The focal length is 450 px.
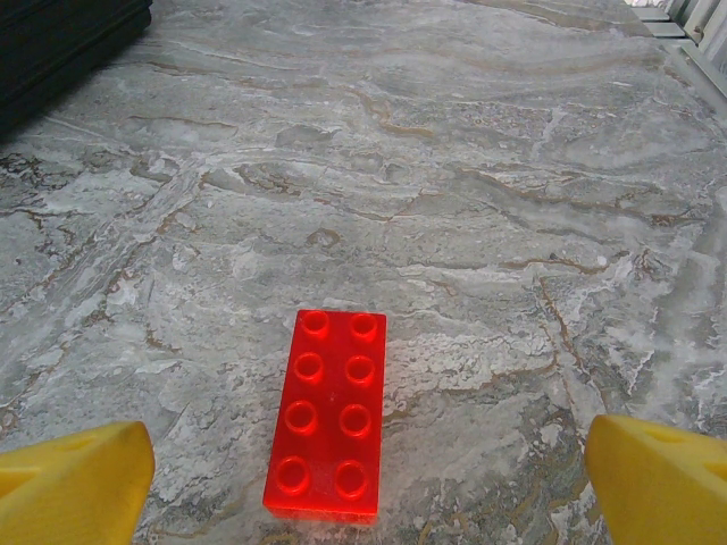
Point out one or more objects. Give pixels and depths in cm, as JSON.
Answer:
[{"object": "red studded block", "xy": [327, 417], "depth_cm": 13.1}]

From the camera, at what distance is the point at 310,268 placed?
0.632 feet

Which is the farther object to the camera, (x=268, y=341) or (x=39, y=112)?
(x=39, y=112)

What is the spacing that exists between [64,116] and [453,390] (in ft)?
0.889

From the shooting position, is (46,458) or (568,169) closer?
(46,458)

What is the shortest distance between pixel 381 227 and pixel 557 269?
0.080 metres

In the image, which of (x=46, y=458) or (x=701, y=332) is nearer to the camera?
(x=46, y=458)

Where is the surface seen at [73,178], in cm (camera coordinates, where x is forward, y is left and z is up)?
(22.8, 15.2, 4.9)

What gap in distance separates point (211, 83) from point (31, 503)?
0.274 m

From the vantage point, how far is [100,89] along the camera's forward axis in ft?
0.918

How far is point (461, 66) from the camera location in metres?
0.295

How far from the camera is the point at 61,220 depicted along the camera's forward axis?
8.28 inches

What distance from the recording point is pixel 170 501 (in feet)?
0.450

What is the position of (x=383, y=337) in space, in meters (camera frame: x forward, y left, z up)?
(0.148, -0.006, -0.022)

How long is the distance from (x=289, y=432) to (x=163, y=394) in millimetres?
59

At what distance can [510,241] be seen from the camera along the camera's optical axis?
0.662ft

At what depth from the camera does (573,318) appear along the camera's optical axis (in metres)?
0.177

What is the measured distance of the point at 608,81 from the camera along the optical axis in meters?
0.285
